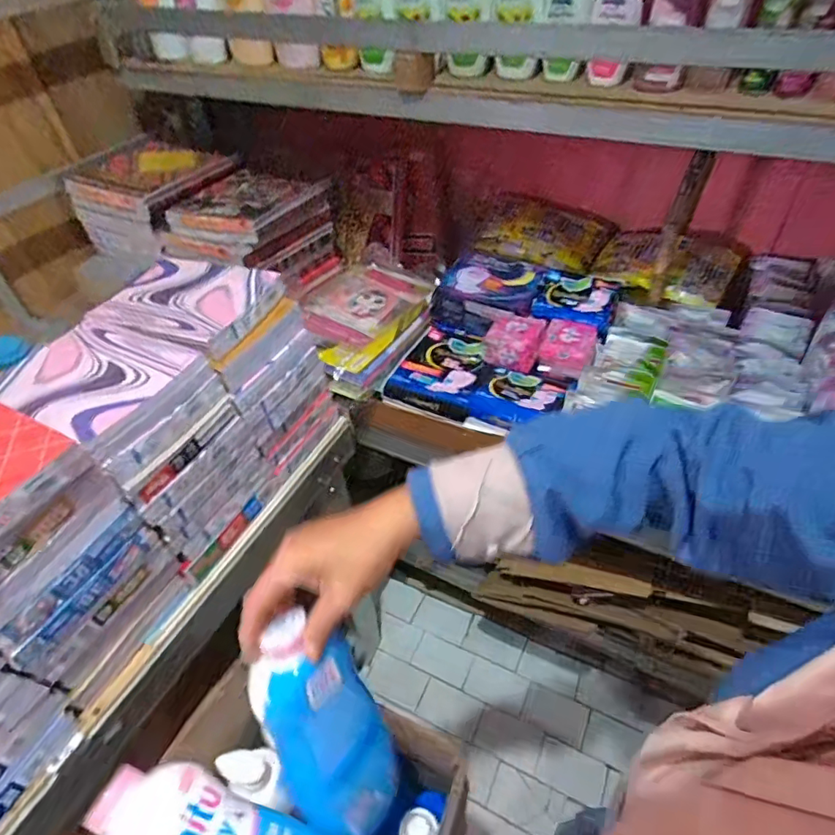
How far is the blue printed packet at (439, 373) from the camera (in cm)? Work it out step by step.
Endpoints: (383, 388), (469, 416)
Physical size ≈ 15.1 cm
Size in the image = sqrt((469 - 383)^2 + (416 - 388)^2) = 90 px
Focal length ≈ 530 px
Depth = focal length * physical size / size in the image = 530 * 15.1 / 90 = 88.9 cm
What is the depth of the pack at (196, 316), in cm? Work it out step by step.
Endpoints: (84, 321), (285, 289)
Physical size ≈ 27.5 cm
Size in the image = sqrt((285 - 84)^2 + (321 - 289)^2) = 204 px
Depth = focal length * physical size / size in the image = 530 * 27.5 / 204 = 71.4 cm
